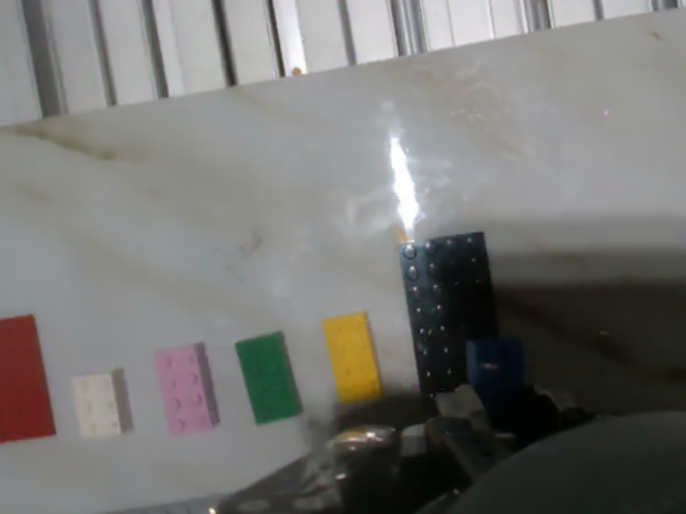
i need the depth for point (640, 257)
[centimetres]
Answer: Around 23.4 centimetres.
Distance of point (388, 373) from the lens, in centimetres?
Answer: The depth is 24.5 centimetres.
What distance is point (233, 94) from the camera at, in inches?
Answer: 9.8 inches, roughly.
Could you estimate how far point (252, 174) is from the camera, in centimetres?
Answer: That's 25.0 centimetres.
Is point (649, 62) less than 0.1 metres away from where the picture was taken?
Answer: No
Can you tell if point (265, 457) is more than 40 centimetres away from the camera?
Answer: No
